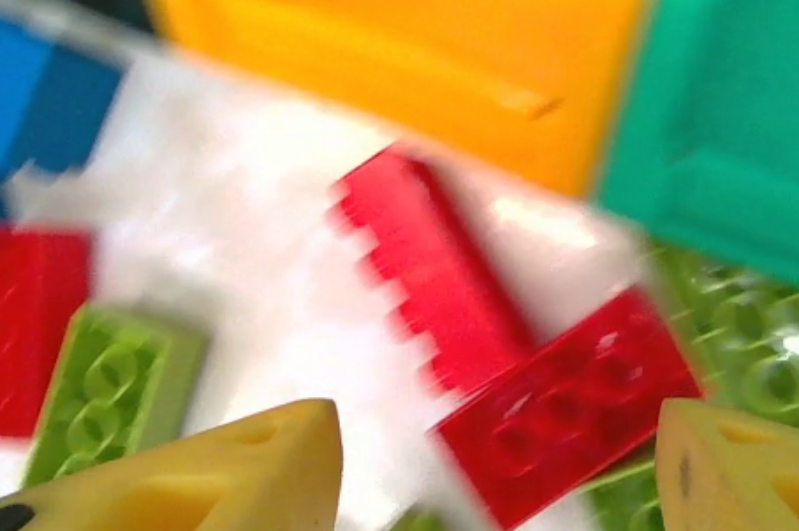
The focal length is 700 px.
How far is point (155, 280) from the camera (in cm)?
22.1
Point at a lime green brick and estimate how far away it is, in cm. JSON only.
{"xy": [129, 366], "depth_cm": 20.3}
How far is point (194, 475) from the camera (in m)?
0.070
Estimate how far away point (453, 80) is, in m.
0.162
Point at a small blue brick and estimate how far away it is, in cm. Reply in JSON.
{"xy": [23, 99], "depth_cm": 20.0}
